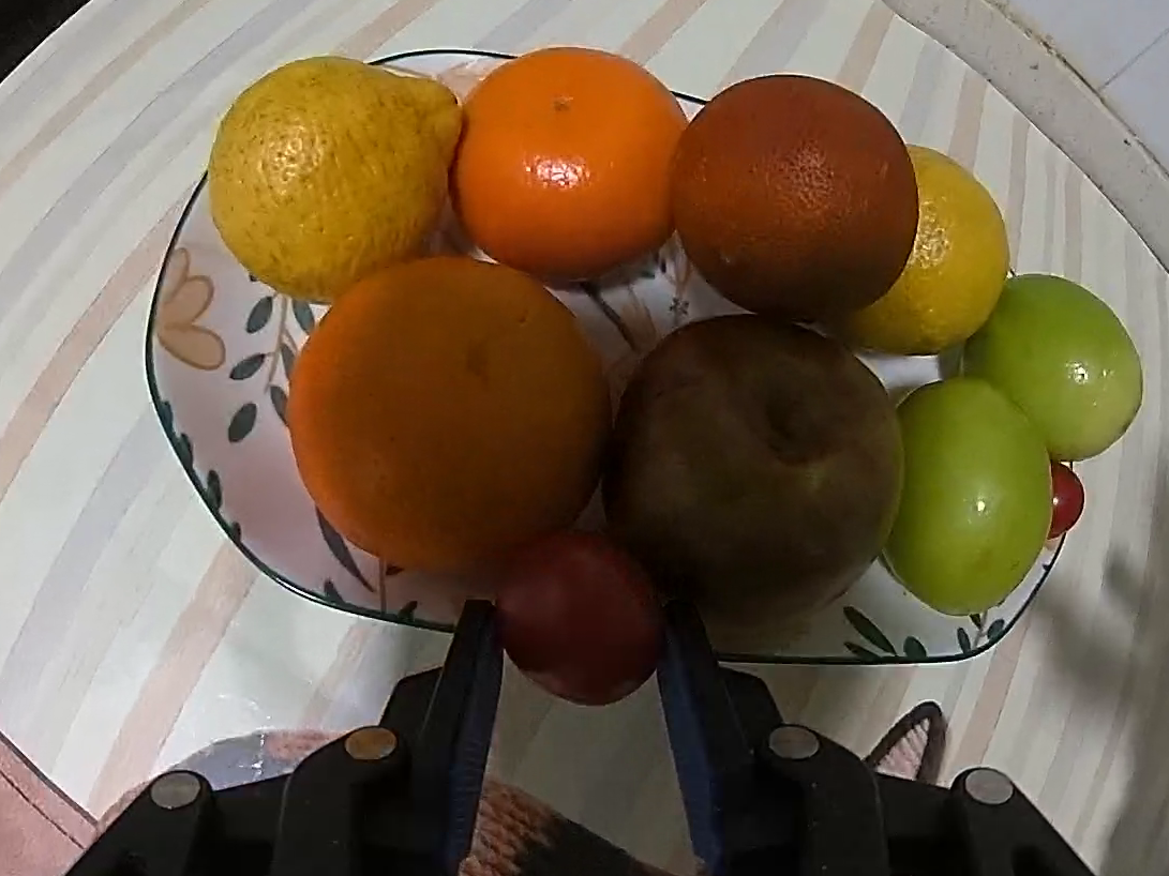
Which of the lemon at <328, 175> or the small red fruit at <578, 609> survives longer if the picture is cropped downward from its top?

the small red fruit

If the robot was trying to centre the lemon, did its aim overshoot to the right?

yes

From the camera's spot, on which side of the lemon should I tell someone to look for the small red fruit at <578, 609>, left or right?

right

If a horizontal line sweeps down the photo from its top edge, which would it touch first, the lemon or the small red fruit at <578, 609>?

the lemon

